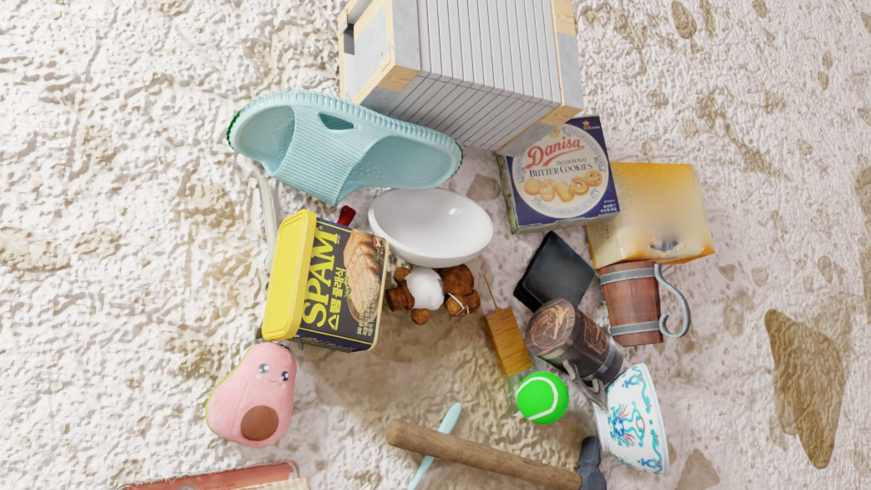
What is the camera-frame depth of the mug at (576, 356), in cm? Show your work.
Opposite edges: (533, 314), (615, 379)
Actual size across the line of sight ≈ 13.4 cm
Size in the image = √((615 − 533)² + (379 − 314)²) = 105 px
Focal length ≈ 770 px
Distance from the camera = focal length × actual size / size in the image = 770 × 13.4 / 105 = 98.3 cm
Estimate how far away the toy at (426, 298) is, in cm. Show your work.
Opposite edges: (385, 296), (478, 294)
Actual size across the line of sight ≈ 11.1 cm
Size in the image = √((478 − 385)² + (296 − 294)²) = 93 px
Distance from the camera = focal length × actual size / size in the image = 770 × 11.1 / 93 = 91.9 cm
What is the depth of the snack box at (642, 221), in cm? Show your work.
Opposite edges: (585, 228), (709, 228)
Actual size across the line of sight ≈ 18.1 cm
Size in the image = 709 − 585 = 124 px
Distance from the camera = focal length × actual size / size in the image = 770 × 18.1 / 124 = 112.4 cm
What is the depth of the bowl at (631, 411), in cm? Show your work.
Opposite edges: (634, 364), (656, 473)
Actual size across the line of sight ≈ 14.5 cm
Size in the image = √((656 − 634)² + (473 − 364)²) = 111 px
Distance from the camera = focal length × actual size / size in the image = 770 × 14.5 / 111 = 100.6 cm
